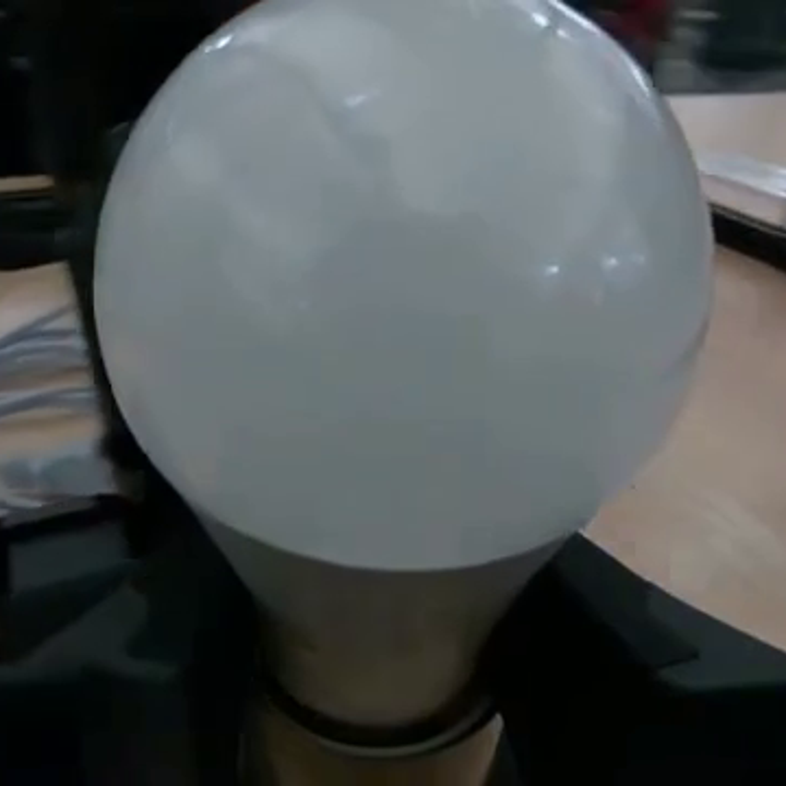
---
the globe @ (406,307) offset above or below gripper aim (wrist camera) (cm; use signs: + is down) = -4.3
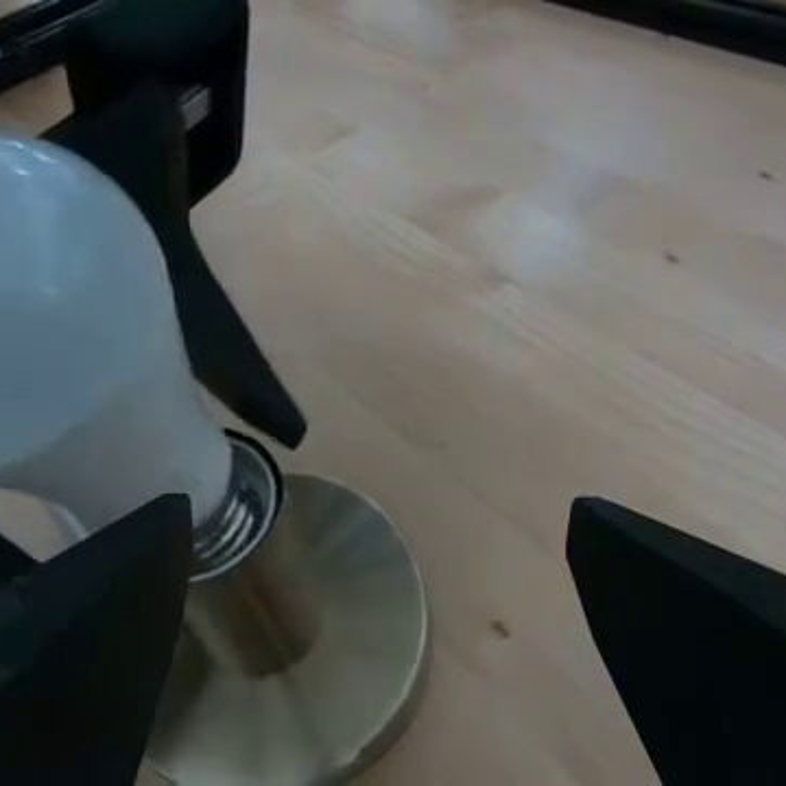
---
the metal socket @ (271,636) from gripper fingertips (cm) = 8.1
